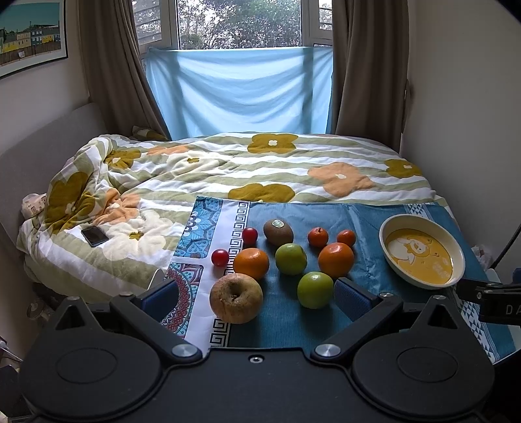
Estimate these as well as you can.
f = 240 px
Input: Which way could the phone slide in the image and risk hitting the kiwi, left or right? Return JSON.
Output: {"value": "right"}
Input: The phone should sit in the middle of the final image. Trimming is not allowed, only adding canvas: which side, left or right? Return JSON.
Output: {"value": "left"}
Input: Which direction should the browned apple be pushed, toward the camera or away from the camera, so it ends up the same distance from the lens as the phone? Return JSON.
Output: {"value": "away from the camera"}
Input: A time-of-flight sensor at the camera times light round trips. Which gives the longer round trip: the kiwi or the phone? Return JSON.
Output: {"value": "the phone"}
